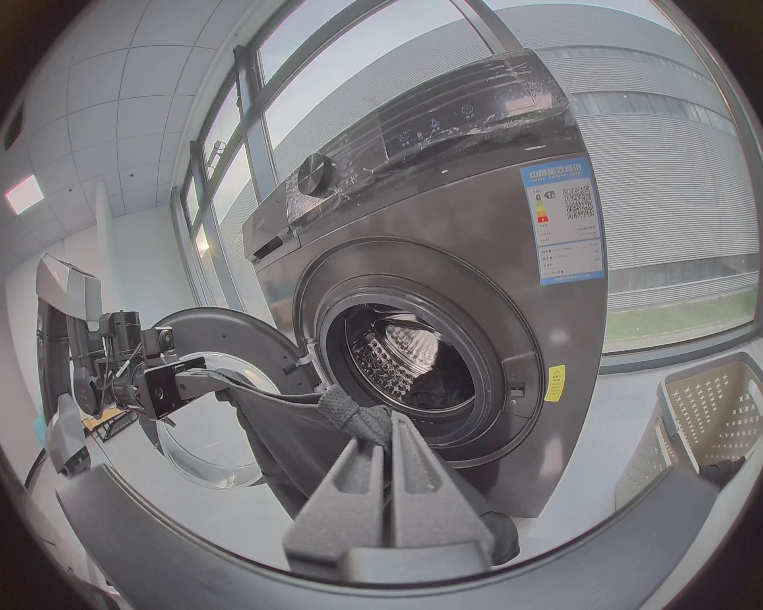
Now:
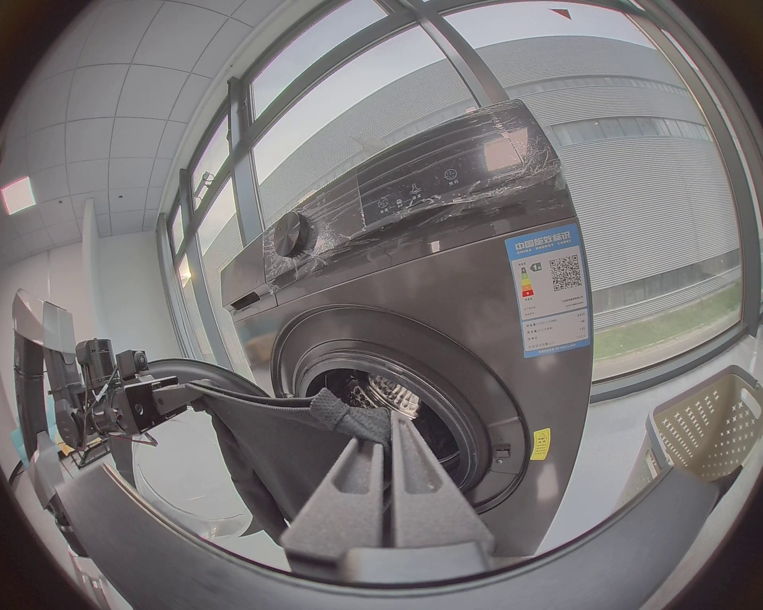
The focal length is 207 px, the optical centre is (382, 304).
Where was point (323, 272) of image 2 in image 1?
[346, 207]
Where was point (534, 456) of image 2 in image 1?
[548, 397]
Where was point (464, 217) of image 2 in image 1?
[480, 147]
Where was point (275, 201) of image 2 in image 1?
[290, 164]
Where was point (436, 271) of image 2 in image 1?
[454, 199]
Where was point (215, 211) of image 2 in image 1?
[229, 181]
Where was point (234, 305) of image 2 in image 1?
[256, 254]
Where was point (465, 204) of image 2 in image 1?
[482, 135]
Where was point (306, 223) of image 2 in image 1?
[330, 163]
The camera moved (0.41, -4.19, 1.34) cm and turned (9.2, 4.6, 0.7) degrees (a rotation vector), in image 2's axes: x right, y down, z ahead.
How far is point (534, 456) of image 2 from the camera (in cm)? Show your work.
In image 1: (548, 397)
Lens distortion: too large to triangulate
Depth ≈ 17.6 cm
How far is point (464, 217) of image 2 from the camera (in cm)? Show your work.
In image 1: (480, 147)
Lens distortion: too large to triangulate
Depth ≈ 16.3 cm
